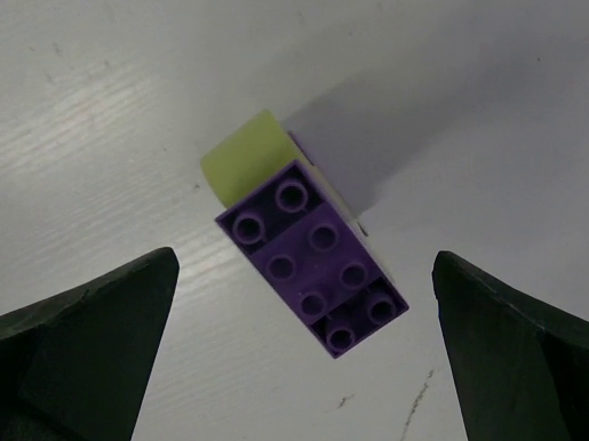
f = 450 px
[request] I'd like the distance from the camera to the purple brick seen at (312, 257).
[reply] Approx. 140 mm.
[request] Estimate depth: the spot at pixel (490, 85).
[reply] Approx. 218 mm.
[request] Compute the norm of the vector from the spot at pixel (554, 144) to the purple brick seen at (312, 257).
[reply] Approx. 166 mm.
[request] Give me the depth of the spot at pixel (129, 179).
[reply] Approx. 227 mm.
[request] distance from the spot at pixel (89, 77) to the spot at pixel (120, 367)?
[reply] Approx. 151 mm.
